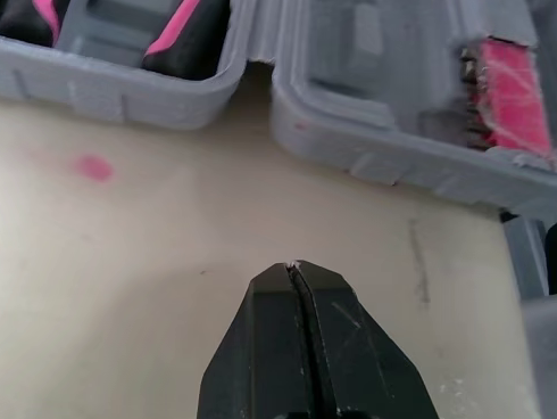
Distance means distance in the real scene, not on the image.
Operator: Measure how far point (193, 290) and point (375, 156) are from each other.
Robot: Somewhere around 6.0 cm.
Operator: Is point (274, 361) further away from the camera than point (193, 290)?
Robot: No.
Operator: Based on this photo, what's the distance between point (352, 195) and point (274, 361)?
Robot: Approximately 8.0 cm.
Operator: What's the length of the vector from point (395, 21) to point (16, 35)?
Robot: My estimate is 12.0 cm.
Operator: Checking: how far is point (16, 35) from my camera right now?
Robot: 10.1 cm or so.
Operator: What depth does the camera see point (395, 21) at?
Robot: 16.1 cm, roughly.
